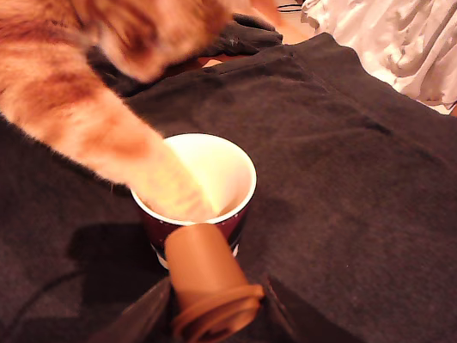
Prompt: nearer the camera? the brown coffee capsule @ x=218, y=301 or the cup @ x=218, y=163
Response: The brown coffee capsule is closest.

